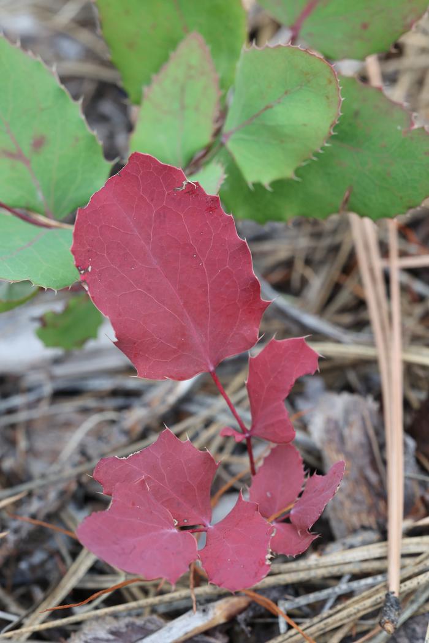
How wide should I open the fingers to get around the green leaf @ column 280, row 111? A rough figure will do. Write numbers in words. Four centimetres
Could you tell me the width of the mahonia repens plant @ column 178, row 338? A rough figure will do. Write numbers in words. Six centimetres
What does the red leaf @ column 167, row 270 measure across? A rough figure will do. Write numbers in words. Four centimetres
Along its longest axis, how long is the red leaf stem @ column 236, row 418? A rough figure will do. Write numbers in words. Three centimetres
